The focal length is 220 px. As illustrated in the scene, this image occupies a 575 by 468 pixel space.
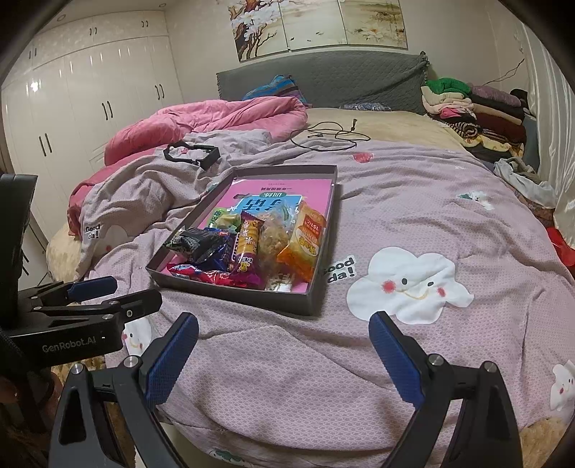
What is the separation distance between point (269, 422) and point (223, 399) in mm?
49

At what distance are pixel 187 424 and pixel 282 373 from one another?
119 mm

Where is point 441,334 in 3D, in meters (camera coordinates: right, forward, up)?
(0.148, 0.159, -0.078)

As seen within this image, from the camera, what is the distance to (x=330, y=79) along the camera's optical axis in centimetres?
154.0

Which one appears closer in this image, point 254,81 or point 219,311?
point 219,311

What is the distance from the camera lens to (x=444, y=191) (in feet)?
1.094

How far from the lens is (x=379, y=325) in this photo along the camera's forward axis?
0.099 metres

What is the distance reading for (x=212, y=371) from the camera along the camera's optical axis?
184 mm

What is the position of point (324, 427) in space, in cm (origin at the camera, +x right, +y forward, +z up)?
(3.1, 13.2, -14.0)

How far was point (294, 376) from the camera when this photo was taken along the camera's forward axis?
16.9 centimetres

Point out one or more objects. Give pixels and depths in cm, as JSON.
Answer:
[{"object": "purple-and-yellow pack", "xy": [246, 252], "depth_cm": 22.3}, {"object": "orange pack", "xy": [306, 245], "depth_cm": 23.3}]

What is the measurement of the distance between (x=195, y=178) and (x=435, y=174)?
0.545m

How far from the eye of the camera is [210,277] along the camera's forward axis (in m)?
0.230

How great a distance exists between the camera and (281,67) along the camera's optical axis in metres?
1.606

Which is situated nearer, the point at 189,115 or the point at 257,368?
the point at 257,368

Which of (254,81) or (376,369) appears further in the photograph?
(254,81)

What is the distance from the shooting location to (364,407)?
0.453 ft

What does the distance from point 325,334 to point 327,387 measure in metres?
0.049
